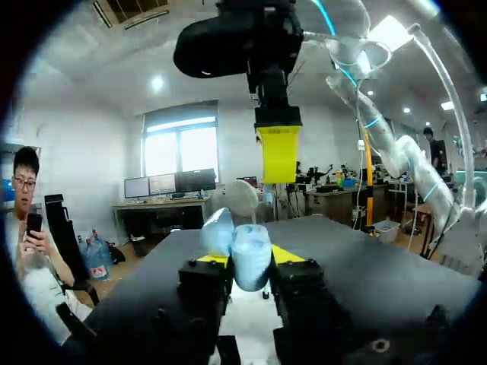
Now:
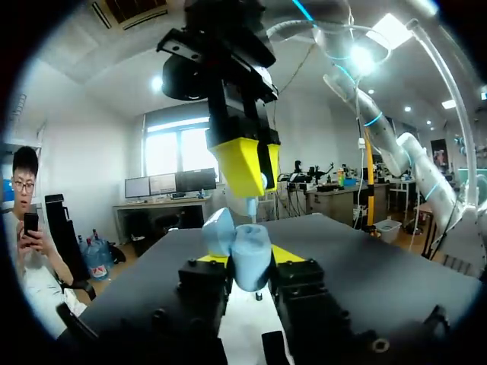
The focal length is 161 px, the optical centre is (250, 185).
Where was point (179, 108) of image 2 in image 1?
[179, 108]
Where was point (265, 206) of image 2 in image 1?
[264, 207]
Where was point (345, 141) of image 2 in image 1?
[345, 143]
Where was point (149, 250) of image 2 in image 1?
[152, 251]
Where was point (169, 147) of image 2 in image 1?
[168, 147]
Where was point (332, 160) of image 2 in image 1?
[331, 161]
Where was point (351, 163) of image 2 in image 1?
[350, 164]
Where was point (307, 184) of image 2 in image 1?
[307, 185]
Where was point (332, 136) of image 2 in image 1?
[331, 137]
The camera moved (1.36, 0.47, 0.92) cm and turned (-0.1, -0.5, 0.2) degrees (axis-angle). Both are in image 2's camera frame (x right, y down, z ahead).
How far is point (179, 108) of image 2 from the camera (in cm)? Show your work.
Same point in image 1: (179, 108)
Lens distortion: too large to triangulate
Depth by eye ≈ 262.7 cm
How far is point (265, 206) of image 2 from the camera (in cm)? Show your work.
Same point in image 1: (264, 207)
Lens distortion: small
Corrected for the turn = (264, 207) rotated by (0.1, 0.5, -0.2) degrees = (265, 207)
Parallax in y = 207 − 206 = 1 px, too small to triangulate
Depth by eye ≈ 249.6 cm
